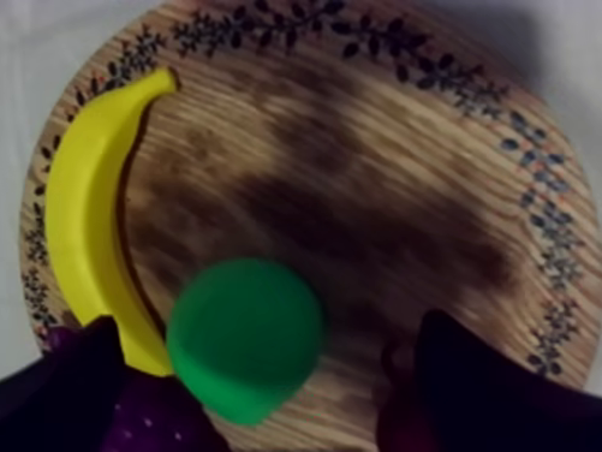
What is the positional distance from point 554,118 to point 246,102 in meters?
0.13

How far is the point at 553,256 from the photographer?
172 millimetres

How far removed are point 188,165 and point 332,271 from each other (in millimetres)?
81

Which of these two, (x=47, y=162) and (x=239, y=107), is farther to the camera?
(x=47, y=162)

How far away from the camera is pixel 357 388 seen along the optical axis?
8.34 inches

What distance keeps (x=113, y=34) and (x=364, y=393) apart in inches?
8.49

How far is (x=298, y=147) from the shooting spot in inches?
7.68

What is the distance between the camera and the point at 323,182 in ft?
0.64

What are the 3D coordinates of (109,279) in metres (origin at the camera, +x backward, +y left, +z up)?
(-0.206, 0.090, -0.025)

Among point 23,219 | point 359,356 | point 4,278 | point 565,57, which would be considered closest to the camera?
point 565,57

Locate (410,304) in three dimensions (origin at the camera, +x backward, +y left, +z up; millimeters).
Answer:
(-198, -48, -34)

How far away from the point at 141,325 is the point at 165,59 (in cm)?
12.6

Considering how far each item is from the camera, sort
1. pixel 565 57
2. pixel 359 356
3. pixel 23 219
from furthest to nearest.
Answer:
pixel 23 219, pixel 359 356, pixel 565 57

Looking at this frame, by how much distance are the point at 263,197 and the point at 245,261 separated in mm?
35

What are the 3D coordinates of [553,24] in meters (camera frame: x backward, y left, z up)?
(-0.161, -0.105, 0.084)

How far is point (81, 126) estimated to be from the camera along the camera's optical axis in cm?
18.4

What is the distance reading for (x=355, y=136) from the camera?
188mm

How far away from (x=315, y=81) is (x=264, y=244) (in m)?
0.07

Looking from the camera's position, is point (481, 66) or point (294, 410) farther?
point (294, 410)

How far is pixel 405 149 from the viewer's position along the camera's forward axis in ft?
0.60

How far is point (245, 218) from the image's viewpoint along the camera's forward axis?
20.9cm

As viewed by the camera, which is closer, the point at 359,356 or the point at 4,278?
the point at 359,356

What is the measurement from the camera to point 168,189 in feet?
0.71
